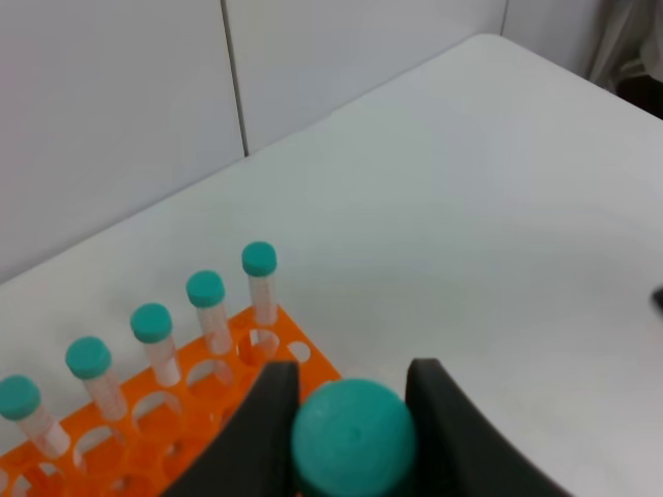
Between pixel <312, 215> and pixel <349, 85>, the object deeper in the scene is pixel <349, 85>.
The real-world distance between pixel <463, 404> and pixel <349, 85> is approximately 599 mm.
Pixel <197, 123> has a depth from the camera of 554 mm.
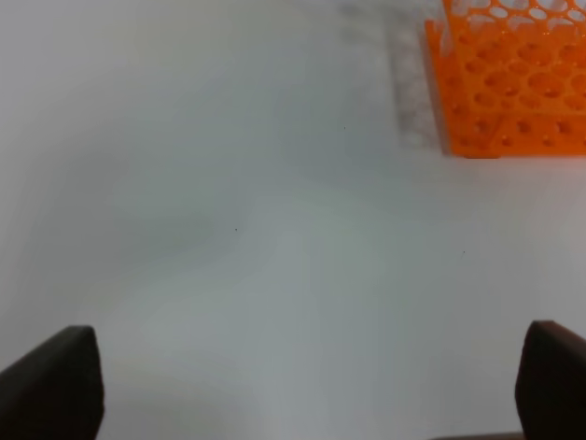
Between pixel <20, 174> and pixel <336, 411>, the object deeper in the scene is pixel <20, 174>.
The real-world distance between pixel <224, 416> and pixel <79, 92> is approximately 289 mm.
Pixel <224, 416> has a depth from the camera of 333 mm.
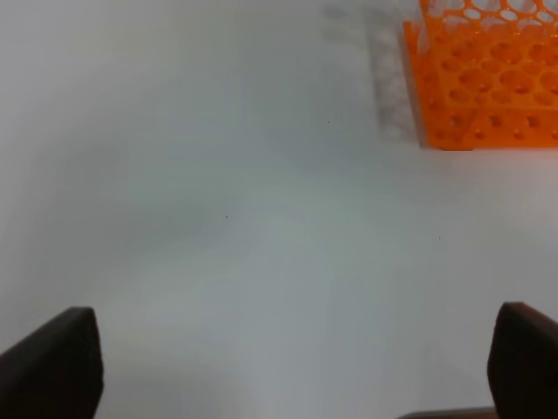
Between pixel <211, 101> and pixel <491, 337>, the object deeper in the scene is pixel <211, 101>.
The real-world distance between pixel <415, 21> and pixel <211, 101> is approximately 222 mm.
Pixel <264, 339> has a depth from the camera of 356 mm.
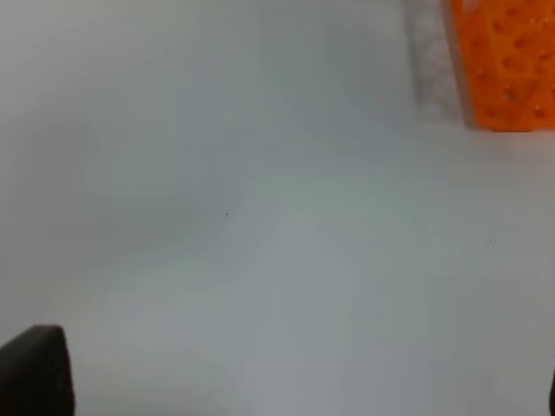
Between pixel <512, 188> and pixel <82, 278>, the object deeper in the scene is pixel <512, 188>.
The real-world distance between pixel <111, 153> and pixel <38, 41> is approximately 117 mm.
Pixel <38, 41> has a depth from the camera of 476 mm.
